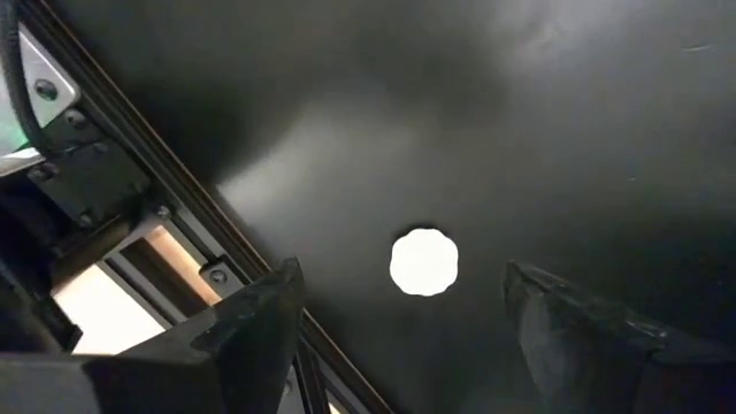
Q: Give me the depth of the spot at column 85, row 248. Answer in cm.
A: around 15.5 cm
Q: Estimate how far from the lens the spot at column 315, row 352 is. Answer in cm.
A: around 24.8 cm
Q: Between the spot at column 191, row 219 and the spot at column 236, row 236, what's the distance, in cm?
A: around 3.1 cm
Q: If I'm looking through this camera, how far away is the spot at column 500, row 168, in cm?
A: around 20.4 cm
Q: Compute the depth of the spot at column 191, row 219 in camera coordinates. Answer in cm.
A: around 20.0 cm
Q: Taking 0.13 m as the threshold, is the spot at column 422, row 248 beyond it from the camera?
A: yes
